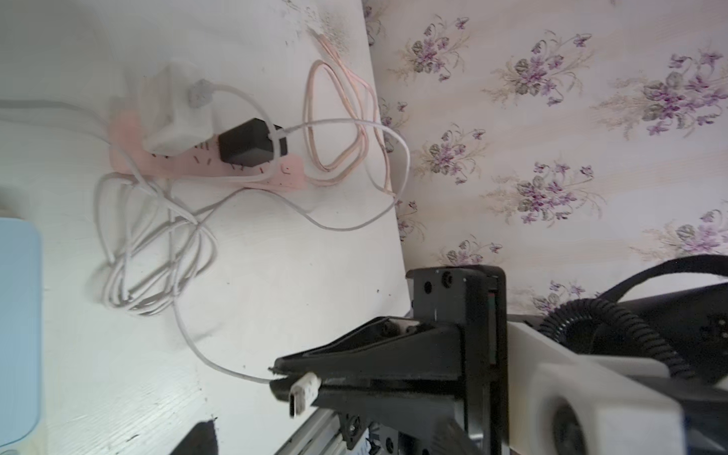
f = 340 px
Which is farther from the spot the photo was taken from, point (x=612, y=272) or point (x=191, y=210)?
point (x=612, y=272)
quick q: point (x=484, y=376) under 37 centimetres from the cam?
yes
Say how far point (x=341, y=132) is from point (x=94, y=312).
45.7 centimetres
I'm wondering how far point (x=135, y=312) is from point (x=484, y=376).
27.2 centimetres
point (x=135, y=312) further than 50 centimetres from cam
no
